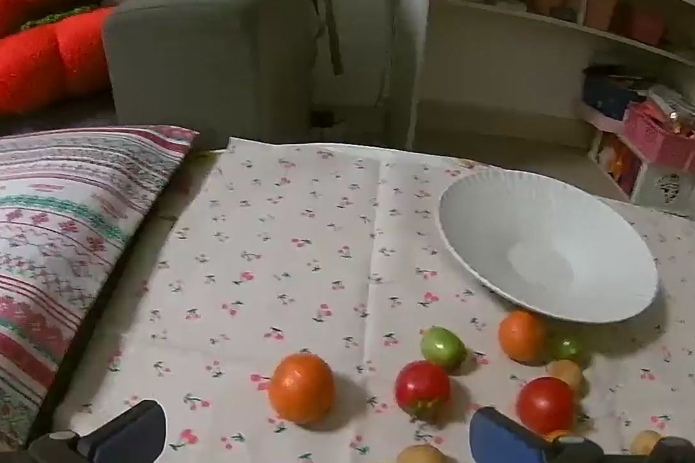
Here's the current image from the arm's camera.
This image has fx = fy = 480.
Which way would a fan aimed from the large orange mandarin seen at 301,385 at the red tomato seen at 546,399 push the air, right or left as seen by the camera?
right
Rotate the picture 90 degrees clockwise: which edge, bottom or top, is the red tomato seen at 546,399 now closer to?
bottom
If a tracker's offset is estimated x minus true x (rightward positive), and it put the estimate on the large orange mandarin seen at 301,385 when the truth was the green tomato seen at 440,347, is the offset positive or negative?
negative
